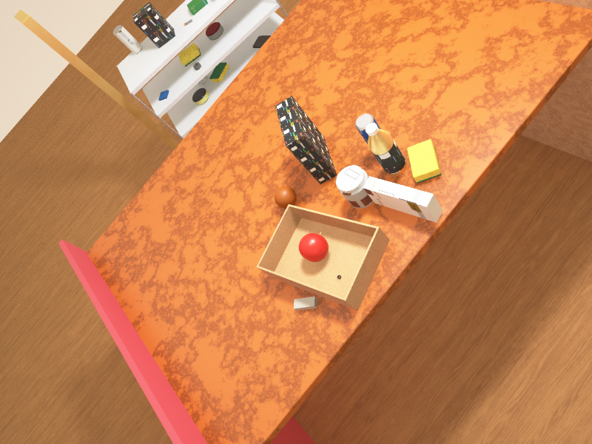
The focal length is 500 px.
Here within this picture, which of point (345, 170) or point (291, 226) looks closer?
point (345, 170)

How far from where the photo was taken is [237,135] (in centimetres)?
180.3

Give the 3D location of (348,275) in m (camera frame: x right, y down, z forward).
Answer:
(0.137, 0.139, 1.294)

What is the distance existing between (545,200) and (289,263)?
1108mm

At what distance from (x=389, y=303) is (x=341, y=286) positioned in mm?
811

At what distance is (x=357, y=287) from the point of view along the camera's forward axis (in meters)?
1.212

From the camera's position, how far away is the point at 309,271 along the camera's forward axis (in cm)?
136.2

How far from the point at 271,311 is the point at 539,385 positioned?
3.119 feet

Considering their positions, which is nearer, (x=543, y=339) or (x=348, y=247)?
(x=348, y=247)

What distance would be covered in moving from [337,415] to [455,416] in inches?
17.62

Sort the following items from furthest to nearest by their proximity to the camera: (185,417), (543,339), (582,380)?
(543,339) > (582,380) > (185,417)

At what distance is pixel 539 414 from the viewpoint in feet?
5.255

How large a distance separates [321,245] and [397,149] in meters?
0.317

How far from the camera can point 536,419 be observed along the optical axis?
1.601m

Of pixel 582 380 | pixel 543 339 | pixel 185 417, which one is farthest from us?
pixel 543 339

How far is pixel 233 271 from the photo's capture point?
4.945ft

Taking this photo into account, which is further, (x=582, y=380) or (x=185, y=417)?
(x=582, y=380)

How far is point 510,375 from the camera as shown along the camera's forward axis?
1695 mm

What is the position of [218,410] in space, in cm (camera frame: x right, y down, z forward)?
(-20.2, 49.2, 130.9)

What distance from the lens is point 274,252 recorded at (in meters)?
1.409

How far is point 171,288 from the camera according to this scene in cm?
161.1

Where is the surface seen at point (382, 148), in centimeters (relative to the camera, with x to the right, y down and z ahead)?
(22.0, -18.7, 126.8)

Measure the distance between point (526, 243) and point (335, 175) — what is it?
87.3 centimetres
